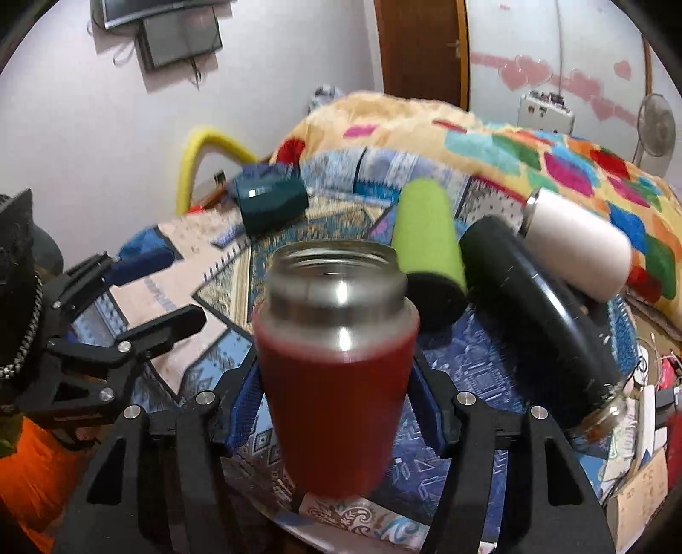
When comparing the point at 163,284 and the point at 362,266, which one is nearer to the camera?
the point at 362,266

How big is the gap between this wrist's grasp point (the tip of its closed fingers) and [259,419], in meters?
0.091

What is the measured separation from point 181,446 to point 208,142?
140.6 centimetres

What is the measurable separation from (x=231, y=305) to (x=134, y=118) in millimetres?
1135

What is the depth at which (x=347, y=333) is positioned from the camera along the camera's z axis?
75 mm

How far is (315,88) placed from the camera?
1.542m

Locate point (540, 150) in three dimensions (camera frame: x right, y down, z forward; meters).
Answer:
(0.560, -0.356, 0.477)

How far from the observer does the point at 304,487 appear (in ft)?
0.343

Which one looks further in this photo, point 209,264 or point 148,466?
point 209,264

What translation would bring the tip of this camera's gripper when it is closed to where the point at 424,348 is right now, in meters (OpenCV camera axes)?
(0.070, 0.015, 0.063)

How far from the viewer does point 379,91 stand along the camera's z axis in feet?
7.260

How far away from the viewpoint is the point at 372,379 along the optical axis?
0.248 feet

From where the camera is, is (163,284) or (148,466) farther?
(163,284)

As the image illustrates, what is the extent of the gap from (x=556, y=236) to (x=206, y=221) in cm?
64.9

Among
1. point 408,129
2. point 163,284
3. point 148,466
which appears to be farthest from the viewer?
point 408,129

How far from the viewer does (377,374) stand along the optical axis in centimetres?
7.6

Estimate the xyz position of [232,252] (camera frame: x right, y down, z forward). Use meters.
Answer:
(-0.126, -0.037, 0.312)

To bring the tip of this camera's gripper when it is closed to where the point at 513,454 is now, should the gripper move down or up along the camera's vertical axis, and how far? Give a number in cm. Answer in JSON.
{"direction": "down", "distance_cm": 1.9}

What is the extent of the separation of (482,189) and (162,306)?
553 millimetres

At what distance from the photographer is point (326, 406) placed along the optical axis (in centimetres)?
7.8

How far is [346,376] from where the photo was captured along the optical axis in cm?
7.3

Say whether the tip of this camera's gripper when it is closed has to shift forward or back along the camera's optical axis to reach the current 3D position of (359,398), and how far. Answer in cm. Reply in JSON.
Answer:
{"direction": "back", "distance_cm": 5.2}

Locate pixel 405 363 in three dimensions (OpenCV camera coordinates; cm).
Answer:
(2.4, 2.7, 8.3)

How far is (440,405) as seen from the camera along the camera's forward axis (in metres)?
0.071

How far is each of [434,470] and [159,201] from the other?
4.385 feet

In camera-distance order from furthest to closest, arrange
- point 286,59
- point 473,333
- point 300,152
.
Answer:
point 286,59
point 300,152
point 473,333

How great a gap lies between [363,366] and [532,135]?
35.69 inches
